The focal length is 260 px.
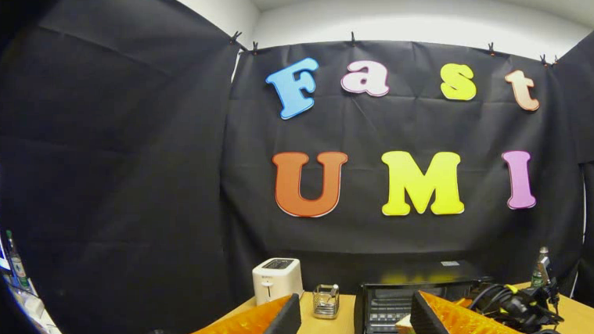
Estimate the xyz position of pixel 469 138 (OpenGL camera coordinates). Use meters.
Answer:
(0.716, 0.154, -0.866)

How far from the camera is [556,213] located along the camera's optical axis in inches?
23.79

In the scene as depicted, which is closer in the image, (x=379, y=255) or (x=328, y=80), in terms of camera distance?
(x=379, y=255)

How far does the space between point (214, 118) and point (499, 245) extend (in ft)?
4.373

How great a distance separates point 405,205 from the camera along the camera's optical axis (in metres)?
0.862

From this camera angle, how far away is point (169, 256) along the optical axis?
2.557 ft

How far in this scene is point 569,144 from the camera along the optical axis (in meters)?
0.613

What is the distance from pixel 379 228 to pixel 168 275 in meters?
0.827

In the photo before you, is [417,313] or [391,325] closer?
[417,313]

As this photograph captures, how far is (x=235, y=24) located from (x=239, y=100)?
86.8 cm

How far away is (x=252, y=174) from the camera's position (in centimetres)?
105.1

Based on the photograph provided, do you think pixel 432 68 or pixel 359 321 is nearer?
pixel 359 321

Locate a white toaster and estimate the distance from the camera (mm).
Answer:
(276, 278), 641 mm

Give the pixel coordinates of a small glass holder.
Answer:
(325, 300)

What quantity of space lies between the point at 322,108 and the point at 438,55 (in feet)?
2.214

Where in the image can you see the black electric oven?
(387, 302)

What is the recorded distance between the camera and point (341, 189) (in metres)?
0.951

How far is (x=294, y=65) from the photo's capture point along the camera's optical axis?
3.756 feet

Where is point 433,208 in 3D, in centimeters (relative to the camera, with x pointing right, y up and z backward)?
(51.2, -17.5, -82.7)

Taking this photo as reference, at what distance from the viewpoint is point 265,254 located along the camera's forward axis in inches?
37.87
